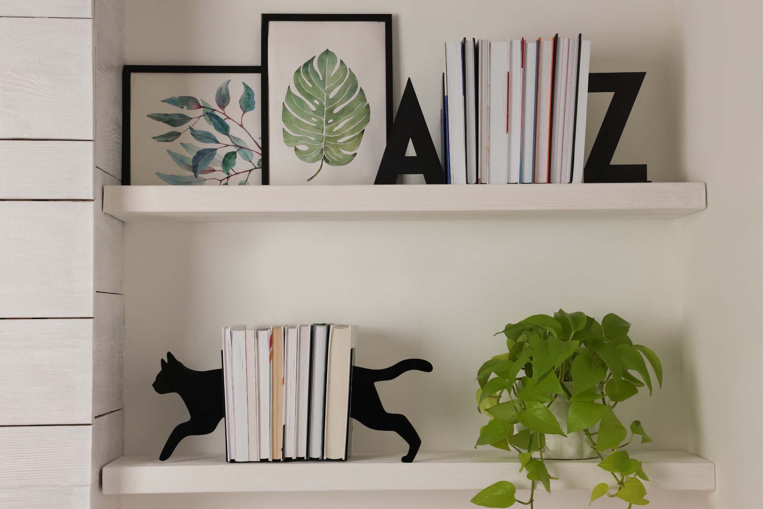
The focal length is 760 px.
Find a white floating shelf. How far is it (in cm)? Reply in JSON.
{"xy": [382, 473], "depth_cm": 116.2}
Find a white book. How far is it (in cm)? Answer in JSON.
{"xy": [569, 110], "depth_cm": 119.8}
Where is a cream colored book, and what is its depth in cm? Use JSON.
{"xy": [339, 391], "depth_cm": 117.5}
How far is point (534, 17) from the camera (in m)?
1.330
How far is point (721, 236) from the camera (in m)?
1.147
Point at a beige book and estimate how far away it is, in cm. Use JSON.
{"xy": [276, 392], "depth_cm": 117.1}
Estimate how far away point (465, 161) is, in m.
1.200
